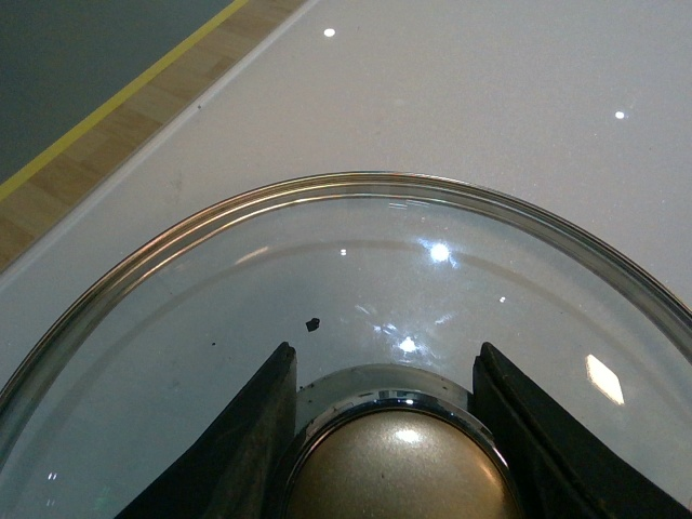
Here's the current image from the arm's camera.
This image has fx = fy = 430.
Is distance camera to the spot at pixel (671, 110) smaller than 9 cm?
No
Can you estimate how far the spot at pixel (98, 458) is from the spot at pixel (425, 124)?
~20.3 cm
Range to the spot at pixel (425, 124)?
~22.5 cm
Can you tell me whether the spot at pixel (98, 458) or the spot at pixel (393, 43) is closer to the camera?
The spot at pixel (98, 458)
The spot at pixel (69, 315) and the spot at pixel (417, 101): how much farther off is the second one?
~9.2 cm
At what distance from the camera does the spot at pixel (132, 271) appear?
~15.6 cm
